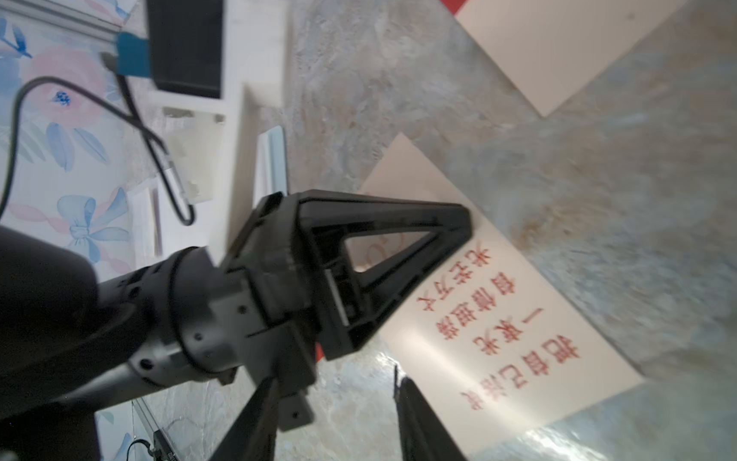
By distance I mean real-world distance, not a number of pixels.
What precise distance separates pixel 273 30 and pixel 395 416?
7.94 inches

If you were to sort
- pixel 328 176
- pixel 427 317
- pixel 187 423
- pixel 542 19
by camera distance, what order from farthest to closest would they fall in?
pixel 187 423
pixel 328 176
pixel 427 317
pixel 542 19

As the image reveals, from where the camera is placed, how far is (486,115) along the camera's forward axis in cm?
14.2

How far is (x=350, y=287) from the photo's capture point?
13.5 centimetres

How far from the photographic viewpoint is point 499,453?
150mm

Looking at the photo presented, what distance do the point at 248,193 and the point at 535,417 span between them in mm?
159

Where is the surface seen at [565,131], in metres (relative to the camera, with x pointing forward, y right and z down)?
(0.125, 0.079, -0.038)

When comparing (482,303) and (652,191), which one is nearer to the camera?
(652,191)

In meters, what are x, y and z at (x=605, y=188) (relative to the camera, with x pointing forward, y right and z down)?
(0.120, 0.090, -0.015)

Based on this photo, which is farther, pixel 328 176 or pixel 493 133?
pixel 328 176

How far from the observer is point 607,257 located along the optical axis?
121 millimetres

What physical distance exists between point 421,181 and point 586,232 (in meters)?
0.07

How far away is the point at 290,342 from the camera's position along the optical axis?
0.10 metres

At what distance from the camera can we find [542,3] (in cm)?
12.5

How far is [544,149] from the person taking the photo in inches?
5.12

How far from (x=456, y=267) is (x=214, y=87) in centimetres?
13.3

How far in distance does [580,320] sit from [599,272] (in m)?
0.02

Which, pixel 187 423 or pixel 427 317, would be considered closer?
pixel 427 317

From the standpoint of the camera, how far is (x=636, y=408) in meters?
0.12

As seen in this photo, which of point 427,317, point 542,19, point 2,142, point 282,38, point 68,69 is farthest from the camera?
point 68,69

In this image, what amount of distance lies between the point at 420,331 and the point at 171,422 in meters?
0.54

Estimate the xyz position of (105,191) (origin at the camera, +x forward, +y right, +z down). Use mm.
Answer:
(586, -583, -80)

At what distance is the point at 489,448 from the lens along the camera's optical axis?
153mm
